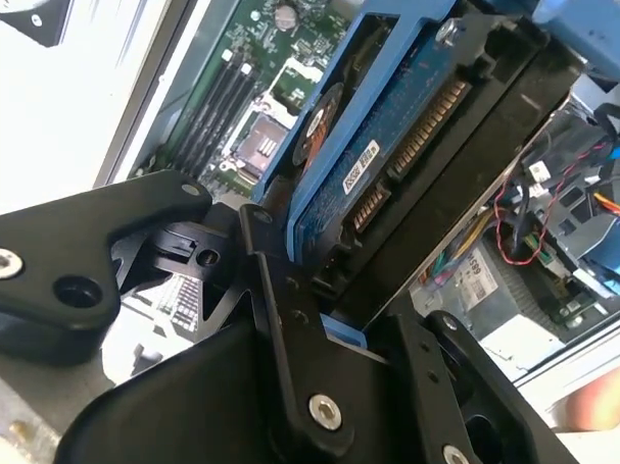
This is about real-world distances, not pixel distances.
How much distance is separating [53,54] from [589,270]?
0.561m

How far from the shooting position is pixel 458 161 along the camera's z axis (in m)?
0.090

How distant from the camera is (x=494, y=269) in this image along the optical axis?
400 mm

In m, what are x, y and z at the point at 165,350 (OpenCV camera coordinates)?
(-0.230, 0.189, 0.641)

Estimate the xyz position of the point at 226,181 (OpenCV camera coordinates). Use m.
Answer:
(-0.095, -0.058, 0.460)

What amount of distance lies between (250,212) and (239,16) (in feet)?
1.062

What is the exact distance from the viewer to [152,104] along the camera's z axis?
27.0cm

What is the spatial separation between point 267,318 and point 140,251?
0.131 feet

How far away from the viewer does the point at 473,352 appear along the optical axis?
0.363ft

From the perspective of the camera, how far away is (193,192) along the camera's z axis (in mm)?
109

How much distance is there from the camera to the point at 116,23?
40.5 centimetres

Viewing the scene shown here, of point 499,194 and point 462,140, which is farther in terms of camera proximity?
point 499,194

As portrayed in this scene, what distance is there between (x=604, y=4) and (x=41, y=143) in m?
0.556

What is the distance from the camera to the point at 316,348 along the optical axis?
0.078 m

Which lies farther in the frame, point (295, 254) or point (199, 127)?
point (199, 127)

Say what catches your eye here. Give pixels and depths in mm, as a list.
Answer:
- disk [385, 161]: 97 mm

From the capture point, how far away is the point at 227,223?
0.113 metres
